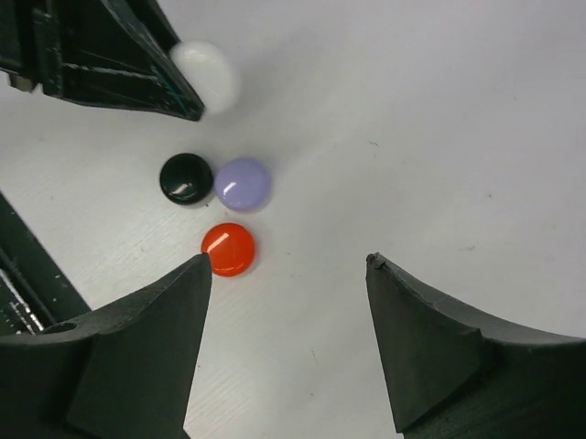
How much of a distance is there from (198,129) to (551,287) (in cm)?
37.4

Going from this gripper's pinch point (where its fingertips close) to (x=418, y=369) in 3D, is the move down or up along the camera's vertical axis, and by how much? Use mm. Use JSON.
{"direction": "down", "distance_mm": 20}

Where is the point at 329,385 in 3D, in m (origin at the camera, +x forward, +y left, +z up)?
(0.323, -0.033, -0.150)

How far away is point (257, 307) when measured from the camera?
0.329 meters

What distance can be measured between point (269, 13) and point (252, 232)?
0.227 metres

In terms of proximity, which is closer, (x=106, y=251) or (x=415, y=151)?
(x=106, y=251)

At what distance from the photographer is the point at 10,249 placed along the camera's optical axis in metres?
0.329

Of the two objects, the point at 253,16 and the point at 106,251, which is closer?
the point at 106,251

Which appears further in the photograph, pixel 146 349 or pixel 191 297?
pixel 191 297

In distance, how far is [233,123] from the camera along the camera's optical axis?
0.349 m

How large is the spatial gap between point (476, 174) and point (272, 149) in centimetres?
20.3

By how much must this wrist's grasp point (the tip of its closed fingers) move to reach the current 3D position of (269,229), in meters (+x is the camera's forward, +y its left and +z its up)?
(0.188, 0.020, 0.009)

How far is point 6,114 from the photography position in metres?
0.343

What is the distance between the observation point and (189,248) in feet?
1.093

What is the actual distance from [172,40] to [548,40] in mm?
383

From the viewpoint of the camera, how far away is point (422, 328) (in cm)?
8.7

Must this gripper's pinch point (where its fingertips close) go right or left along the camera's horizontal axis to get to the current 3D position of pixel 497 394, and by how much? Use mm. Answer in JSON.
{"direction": "right", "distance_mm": 36}

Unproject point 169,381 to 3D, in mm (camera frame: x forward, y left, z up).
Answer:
(98, 34, -44)

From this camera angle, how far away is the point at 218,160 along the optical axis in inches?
13.55

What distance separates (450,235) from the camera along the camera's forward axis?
0.343m

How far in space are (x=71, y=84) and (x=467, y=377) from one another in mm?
224

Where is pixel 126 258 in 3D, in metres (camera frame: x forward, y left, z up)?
(0.330, 0.154, -0.035)

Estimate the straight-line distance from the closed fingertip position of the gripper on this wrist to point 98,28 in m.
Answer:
0.154

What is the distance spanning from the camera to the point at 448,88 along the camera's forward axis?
362mm

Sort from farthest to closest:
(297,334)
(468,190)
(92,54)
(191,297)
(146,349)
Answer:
1. (468,190)
2. (297,334)
3. (92,54)
4. (191,297)
5. (146,349)

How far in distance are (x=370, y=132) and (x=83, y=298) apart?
0.313 metres

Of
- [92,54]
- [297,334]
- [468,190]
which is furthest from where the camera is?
[468,190]
